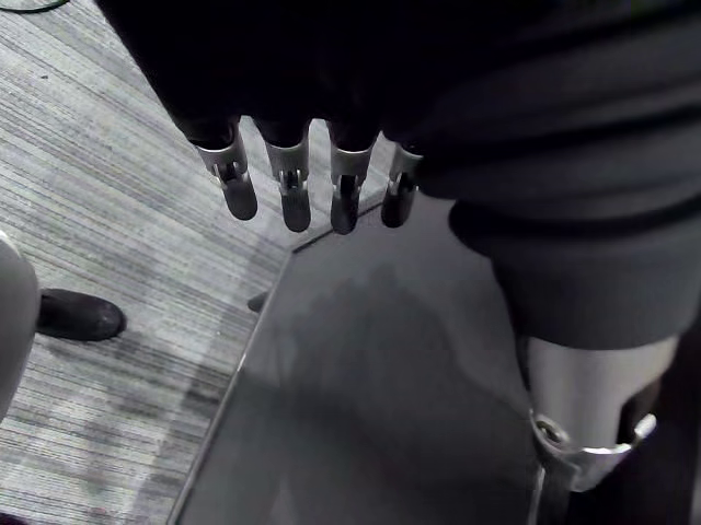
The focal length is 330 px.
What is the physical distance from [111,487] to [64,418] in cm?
12.4

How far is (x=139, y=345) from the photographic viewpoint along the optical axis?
519mm

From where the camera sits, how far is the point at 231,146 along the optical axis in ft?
0.370

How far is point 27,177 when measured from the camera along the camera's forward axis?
478mm

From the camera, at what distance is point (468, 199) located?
0.064 metres

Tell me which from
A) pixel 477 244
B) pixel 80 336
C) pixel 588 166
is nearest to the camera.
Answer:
pixel 588 166

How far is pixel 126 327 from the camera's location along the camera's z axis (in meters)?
0.514

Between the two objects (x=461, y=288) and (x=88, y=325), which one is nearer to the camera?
(x=461, y=288)

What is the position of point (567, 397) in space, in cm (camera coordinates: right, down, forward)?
(4.5, 2.7, 7.1)

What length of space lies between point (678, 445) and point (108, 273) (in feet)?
2.082

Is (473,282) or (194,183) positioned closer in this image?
(473,282)

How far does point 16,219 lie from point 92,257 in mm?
108

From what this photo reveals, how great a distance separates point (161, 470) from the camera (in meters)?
0.519

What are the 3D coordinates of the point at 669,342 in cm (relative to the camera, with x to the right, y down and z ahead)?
(5.8, 1.4, 6.2)

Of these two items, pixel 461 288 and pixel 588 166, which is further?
pixel 461 288

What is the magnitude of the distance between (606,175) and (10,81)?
2.478ft

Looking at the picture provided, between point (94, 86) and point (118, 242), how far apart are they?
0.252m

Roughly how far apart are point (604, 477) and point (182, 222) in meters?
0.617

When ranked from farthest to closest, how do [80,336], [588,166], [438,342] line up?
[80,336]
[438,342]
[588,166]

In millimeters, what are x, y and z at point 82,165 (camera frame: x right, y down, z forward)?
(-427, -163, 507)

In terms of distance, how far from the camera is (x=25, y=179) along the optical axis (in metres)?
0.477

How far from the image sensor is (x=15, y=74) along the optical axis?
0.482 meters

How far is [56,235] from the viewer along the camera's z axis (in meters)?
0.485
